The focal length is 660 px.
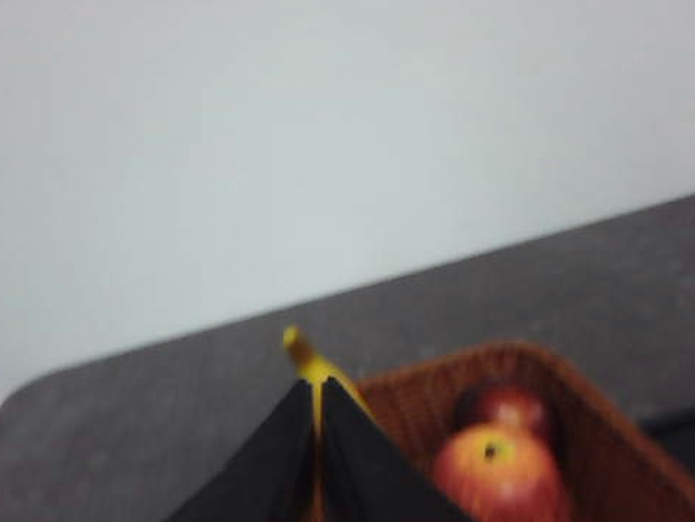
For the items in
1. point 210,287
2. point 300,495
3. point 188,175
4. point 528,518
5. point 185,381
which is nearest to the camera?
point 300,495

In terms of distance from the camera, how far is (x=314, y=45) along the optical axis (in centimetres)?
68.9

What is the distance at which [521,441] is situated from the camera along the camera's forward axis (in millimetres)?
352

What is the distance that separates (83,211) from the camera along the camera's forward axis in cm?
68.9

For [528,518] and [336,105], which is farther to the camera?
[336,105]

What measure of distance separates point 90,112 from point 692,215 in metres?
0.680

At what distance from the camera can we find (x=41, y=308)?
0.712 metres

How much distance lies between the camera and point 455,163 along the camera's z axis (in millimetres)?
768

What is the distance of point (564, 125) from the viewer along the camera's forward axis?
2.580 ft

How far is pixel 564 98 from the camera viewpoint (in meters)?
0.774

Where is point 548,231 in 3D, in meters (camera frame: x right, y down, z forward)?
(0.248, -0.036, 0.828)

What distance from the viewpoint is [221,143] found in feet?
2.289

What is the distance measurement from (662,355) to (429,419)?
0.208 metres

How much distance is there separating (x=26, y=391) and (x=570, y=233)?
25.61 inches

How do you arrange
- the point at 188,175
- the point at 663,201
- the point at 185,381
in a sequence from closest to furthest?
the point at 185,381 → the point at 188,175 → the point at 663,201

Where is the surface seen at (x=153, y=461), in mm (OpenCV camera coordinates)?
(-158, 163, 537)

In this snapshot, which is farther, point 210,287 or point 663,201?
point 663,201

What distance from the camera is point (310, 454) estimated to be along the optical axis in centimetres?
10.9

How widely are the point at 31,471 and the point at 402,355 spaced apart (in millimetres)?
338

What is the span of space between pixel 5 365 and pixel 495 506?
1.962ft

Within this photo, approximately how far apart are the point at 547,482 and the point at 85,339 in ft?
1.833

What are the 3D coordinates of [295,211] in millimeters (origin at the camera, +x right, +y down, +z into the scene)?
(-58, -56, 739)

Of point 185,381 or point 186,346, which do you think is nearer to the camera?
point 185,381
